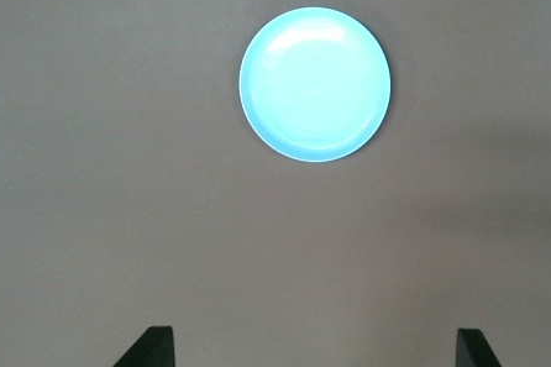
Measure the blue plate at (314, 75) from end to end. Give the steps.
Physical size ≈ 18.3 cm
Edge pixels: (315, 8), (315, 161)
Size in pixels = 161 − 8 = 153 px
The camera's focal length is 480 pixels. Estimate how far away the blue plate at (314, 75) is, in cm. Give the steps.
Depth = focal length × physical size ÷ size in pixels = 480 × 18.3 ÷ 153 = 57.4 cm
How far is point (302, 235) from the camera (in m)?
0.639
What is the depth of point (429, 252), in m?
0.629
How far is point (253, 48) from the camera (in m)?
0.578
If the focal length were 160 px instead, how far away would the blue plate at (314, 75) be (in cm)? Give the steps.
Depth = focal length × physical size ÷ size in pixels = 160 × 18.3 ÷ 153 = 19.1 cm
